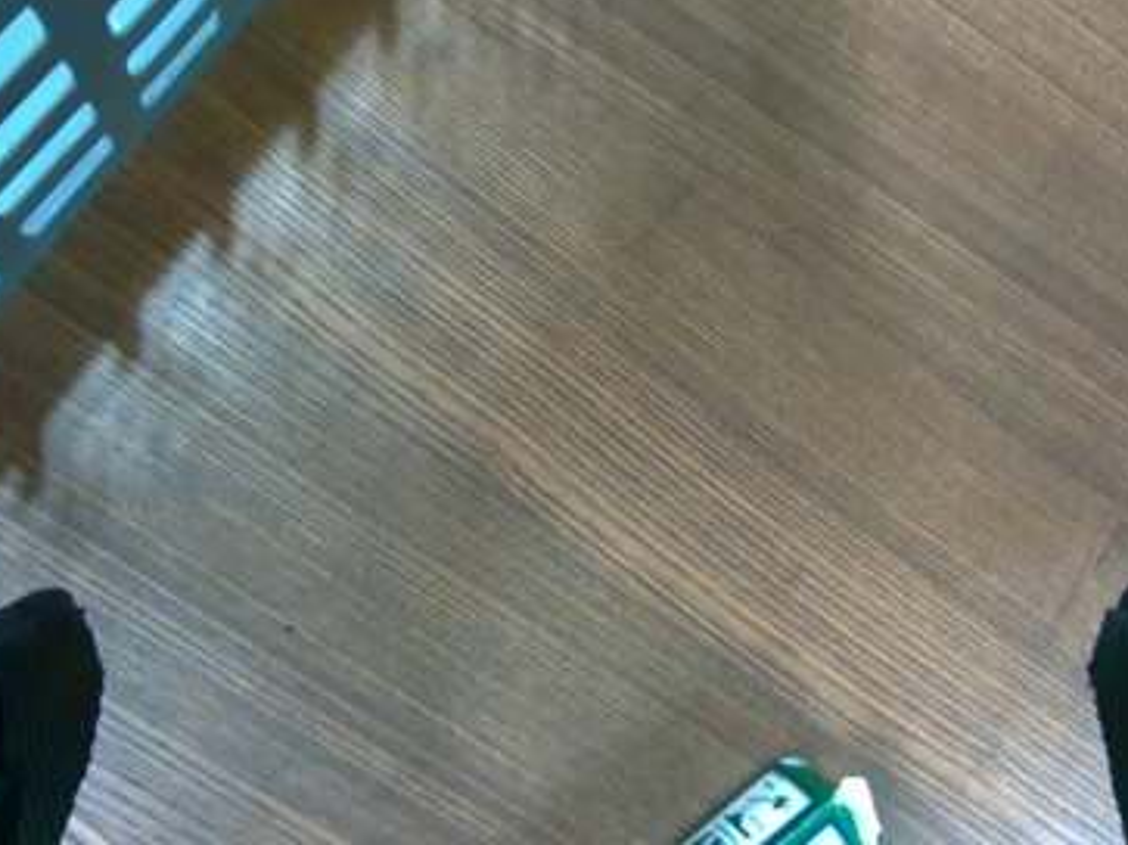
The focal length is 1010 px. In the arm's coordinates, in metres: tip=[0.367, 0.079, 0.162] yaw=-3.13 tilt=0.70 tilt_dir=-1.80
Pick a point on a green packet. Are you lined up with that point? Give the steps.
Green packet: at (797, 796)
Going straight down, the gripper lands at: (463, 560)
Error right in the image ≈ 0.080 m
Error up in the image ≈ -0.055 m
Image right, in the arm's axes = (cos(yaw), sin(yaw)) = (cos(-3.13), sin(-3.13)) = (-1.000, -0.012)
Image up, in the arm's axes = (-sin(yaw), cos(yaw)) = (0.012, -1.000)
Move = error right × image right + error up × image up = 0.080 × (-1.000, -0.012) + (-0.055) × (0.012, -1.000) = (-0.081, 0.054) m
Goal = tip + move = (0.367, 0.079) + (-0.081, 0.054) = (0.286, 0.133) m
Length of the move = √((-0.081)² + 0.054²) = 0.097 m
Lined up (within 0.02 m)? 0.097 ≥ 0.02, so no
